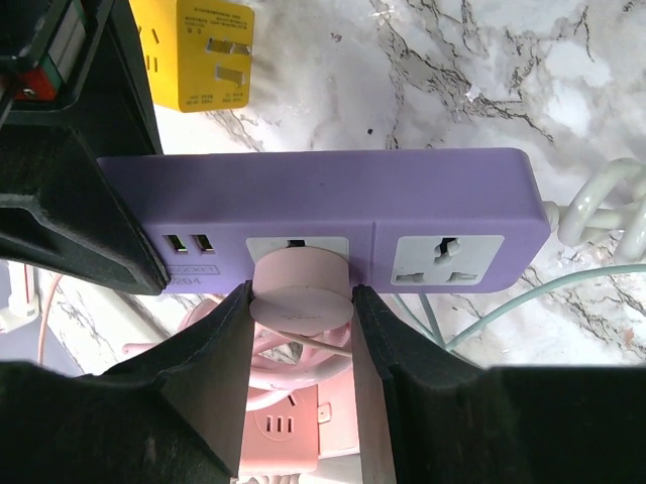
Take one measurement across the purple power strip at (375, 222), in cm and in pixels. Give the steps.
Physical size: about 12.3 cm
Edges: (144, 227), (546, 219)
Apparent size = sqrt((546 - 144)^2 + (227 - 219)^2) = 402 px
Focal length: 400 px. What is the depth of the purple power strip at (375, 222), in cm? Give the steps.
Distance = focal length * physical size / apparent size = 400 * 12.3 / 402 = 12.2 cm
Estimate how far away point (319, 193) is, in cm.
12.2
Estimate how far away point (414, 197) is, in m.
0.120
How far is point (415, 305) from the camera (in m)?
0.252
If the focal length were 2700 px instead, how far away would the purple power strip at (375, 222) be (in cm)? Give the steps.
Distance = focal length * physical size / apparent size = 2700 * 12.3 / 402 = 82.6 cm
